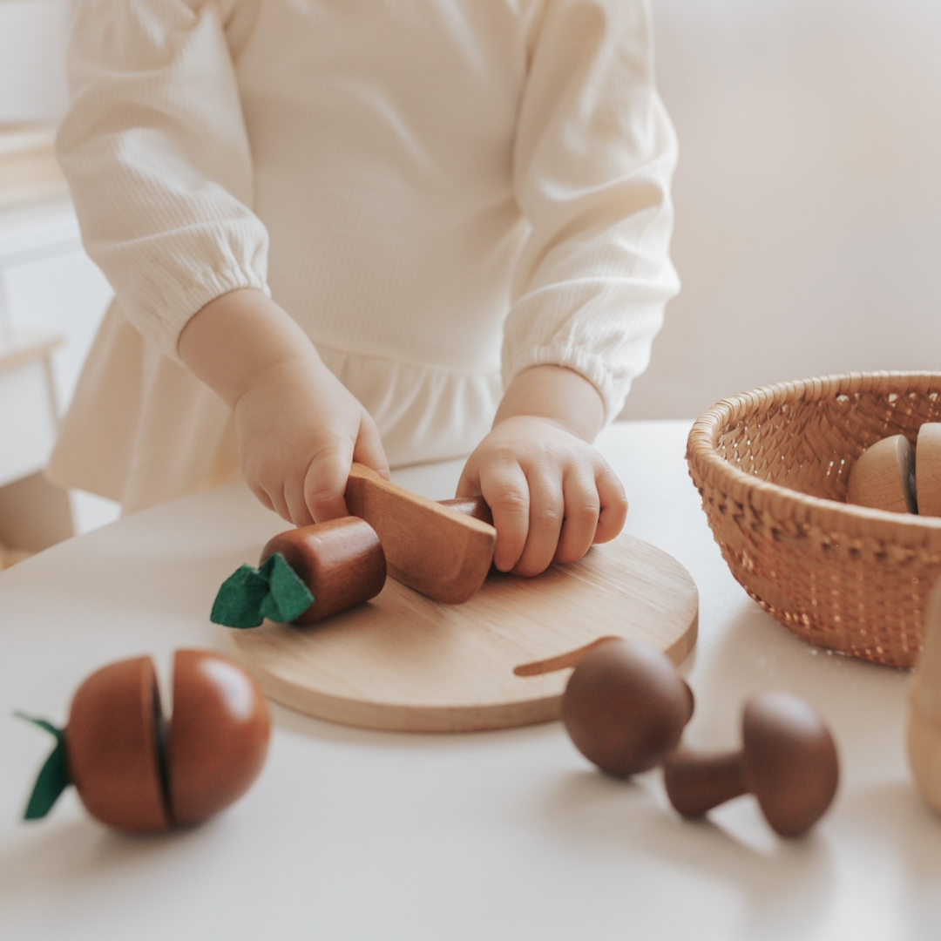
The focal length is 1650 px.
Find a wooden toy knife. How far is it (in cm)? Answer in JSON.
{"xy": [423, 537], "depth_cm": 58.8}
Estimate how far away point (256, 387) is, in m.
0.696
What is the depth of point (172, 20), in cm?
79.9
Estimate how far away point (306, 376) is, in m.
0.689
